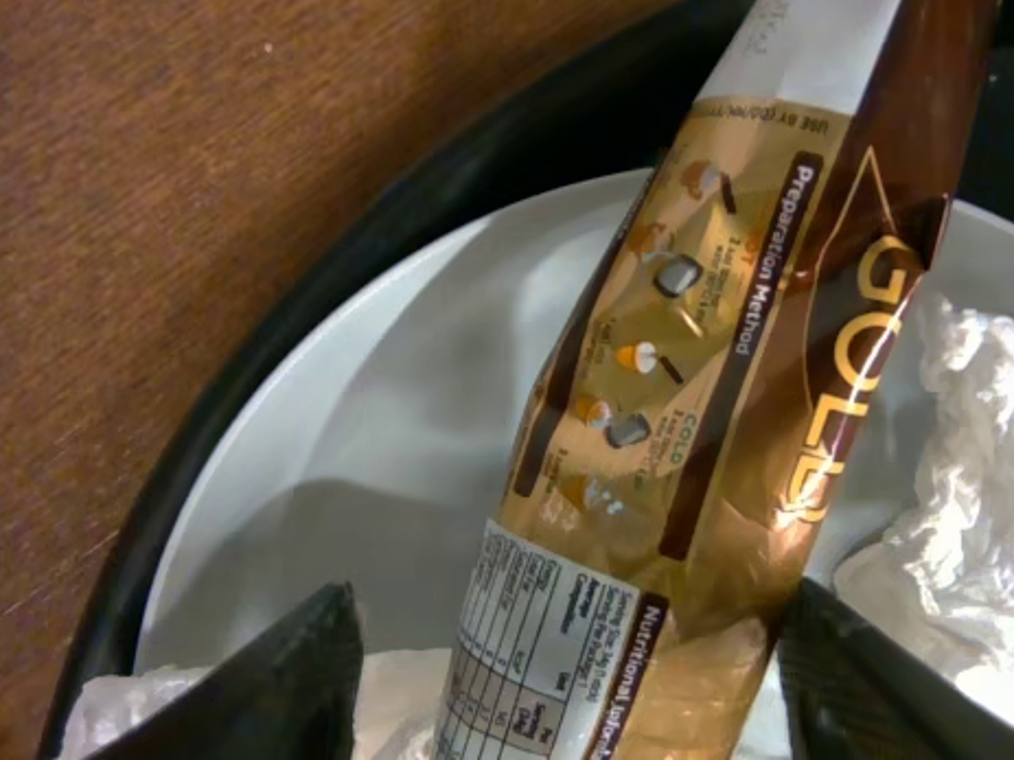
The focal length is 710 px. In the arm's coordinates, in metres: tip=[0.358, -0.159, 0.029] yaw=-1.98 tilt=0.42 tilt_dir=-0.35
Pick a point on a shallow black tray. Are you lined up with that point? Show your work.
Shallow black tray: at (585, 125)
Spot straight below the gripper: (568, 619)
Gap right in the image ~ 0.001 m
Gap up in the image ~ 0.071 m
Image right, in the arm's axes = (cos(yaw), sin(yaw)) = (cos(-1.98), sin(-1.98)) = (-0.398, -0.917)
Image up, in the arm's axes = (-sin(yaw), cos(yaw)) = (0.917, -0.398)
Move = gap right * image right + gap up * image up = 0.001 * (-0.398, -0.917) + 0.071 * (0.917, -0.398) = (0.065, -0.029) m
Target = tip + move = (0.358, -0.159) + (0.065, -0.029) = (0.423, -0.188) m
Distance to move = sqrt(0.065**2 + (-0.029)**2) = 0.071 m
Lined up (within 0.02 m)? 0.071 >= 0.02, so no
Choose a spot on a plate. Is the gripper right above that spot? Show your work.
Plate: at (347, 487)
Spot straight below the gripper: (568, 619)
Gap right in the image ~ -0.040 m
Gap up in the image ~ 0.011 m
Image right, in the arm's axes = (cos(yaw), sin(yaw)) = (cos(-1.98), sin(-1.98)) = (-0.398, -0.917)
Image up, in the arm's axes = (-sin(yaw), cos(yaw)) = (0.917, -0.398)
Move = gap right * image right + gap up * image up = -0.040 * (-0.398, -0.917) + 0.011 * (0.917, -0.398) = (0.026, 0.032) m
Target = tip + move = (0.358, -0.159) + (0.026, 0.032) = (0.384, -0.127) m
Distance to move = sqrt(0.026**2 + 0.032**2) = 0.041 m
Lined up (within 0.02 m)? 0.041 >= 0.02, so no
